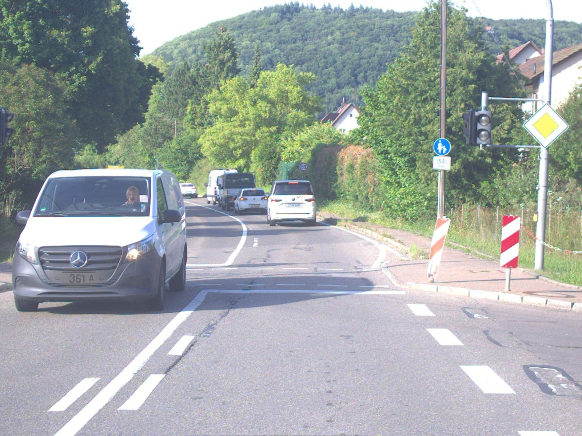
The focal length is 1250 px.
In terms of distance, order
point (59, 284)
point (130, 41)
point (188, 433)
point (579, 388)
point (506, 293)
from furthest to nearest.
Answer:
point (130, 41)
point (506, 293)
point (59, 284)
point (579, 388)
point (188, 433)

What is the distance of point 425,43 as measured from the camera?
150 ft

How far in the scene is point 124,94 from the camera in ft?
209

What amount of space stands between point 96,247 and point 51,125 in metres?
23.0

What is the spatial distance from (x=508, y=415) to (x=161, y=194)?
9395 mm

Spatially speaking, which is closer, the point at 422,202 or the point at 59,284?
the point at 59,284

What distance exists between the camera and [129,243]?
1600cm

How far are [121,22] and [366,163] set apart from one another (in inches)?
566

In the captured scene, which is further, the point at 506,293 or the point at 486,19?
the point at 486,19

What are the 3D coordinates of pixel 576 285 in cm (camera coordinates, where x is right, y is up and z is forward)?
(443, -105, 1940)

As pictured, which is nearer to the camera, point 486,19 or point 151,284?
point 151,284

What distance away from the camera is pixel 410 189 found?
163 ft

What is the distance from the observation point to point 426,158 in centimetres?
4771

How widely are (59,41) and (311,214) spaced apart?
1796 centimetres

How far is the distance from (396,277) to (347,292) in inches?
139

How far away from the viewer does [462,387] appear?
9769mm

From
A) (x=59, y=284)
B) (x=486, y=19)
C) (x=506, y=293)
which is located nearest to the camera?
(x=59, y=284)

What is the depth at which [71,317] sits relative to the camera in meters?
15.4

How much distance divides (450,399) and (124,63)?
5595cm

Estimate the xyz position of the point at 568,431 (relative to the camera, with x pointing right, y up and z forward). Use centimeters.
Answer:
(179, -136, 804)

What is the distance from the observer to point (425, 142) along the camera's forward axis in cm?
4421

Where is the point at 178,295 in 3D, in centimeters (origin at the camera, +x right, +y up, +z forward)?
(-152, -105, 1683)

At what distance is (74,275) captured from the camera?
15503 millimetres
